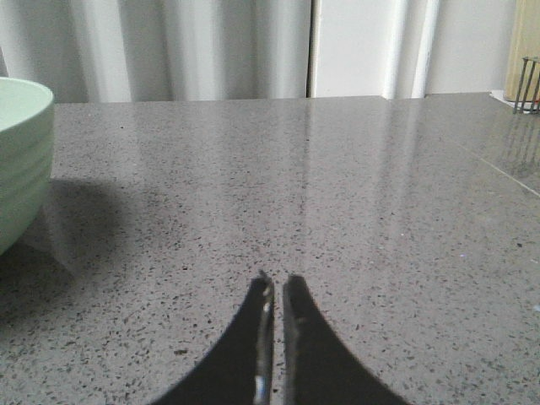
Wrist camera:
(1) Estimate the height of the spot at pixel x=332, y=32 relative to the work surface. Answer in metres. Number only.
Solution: 0.096
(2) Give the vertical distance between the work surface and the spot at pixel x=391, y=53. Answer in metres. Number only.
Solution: 0.066
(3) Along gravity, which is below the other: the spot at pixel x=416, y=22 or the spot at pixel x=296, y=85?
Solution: spot at pixel x=296, y=85
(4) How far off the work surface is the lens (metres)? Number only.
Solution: 0.157
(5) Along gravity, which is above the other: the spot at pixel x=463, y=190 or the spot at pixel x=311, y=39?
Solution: spot at pixel x=311, y=39
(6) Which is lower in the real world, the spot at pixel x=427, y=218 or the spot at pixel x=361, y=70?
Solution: spot at pixel x=427, y=218
